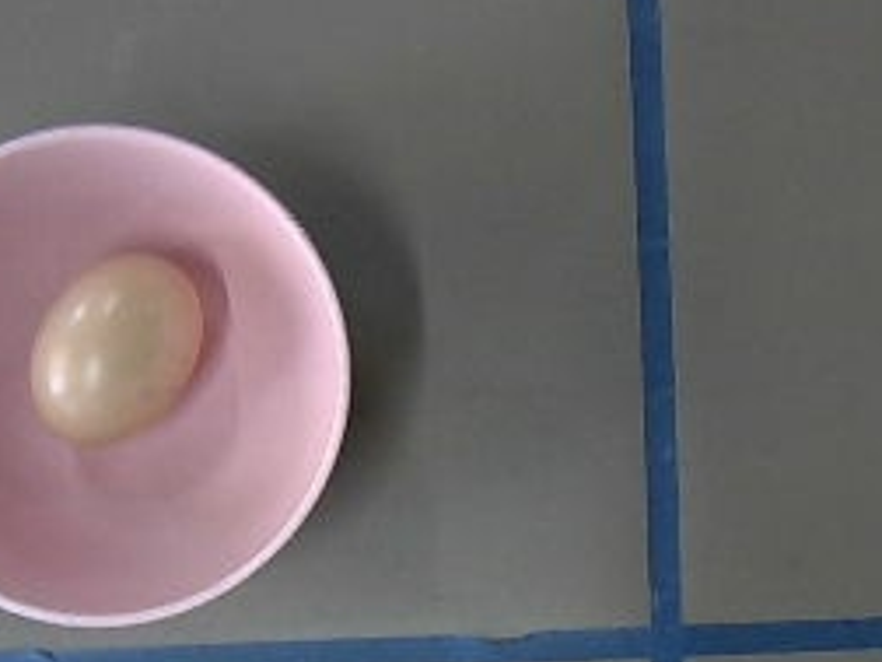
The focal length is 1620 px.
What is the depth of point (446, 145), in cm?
49.9
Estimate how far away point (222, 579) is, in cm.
47.5
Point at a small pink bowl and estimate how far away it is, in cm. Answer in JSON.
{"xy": [131, 530], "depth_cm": 49.4}
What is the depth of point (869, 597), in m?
0.502
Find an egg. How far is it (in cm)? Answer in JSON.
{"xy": [124, 334], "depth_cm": 48.9}
